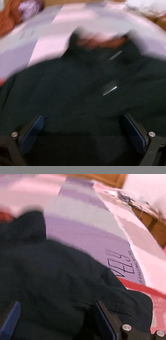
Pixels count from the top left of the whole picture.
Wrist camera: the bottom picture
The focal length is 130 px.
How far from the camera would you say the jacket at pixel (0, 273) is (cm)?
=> I'd say 13.6 cm.
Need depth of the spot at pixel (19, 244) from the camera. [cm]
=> It's 19.5 cm away.
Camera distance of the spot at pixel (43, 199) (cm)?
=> 51.8 cm from the camera.
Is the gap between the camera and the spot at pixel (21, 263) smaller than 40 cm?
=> yes
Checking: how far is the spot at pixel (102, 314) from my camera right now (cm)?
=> Approximately 9.4 cm.
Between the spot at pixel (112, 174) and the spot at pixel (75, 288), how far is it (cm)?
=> Around 161.7 cm, point to point.
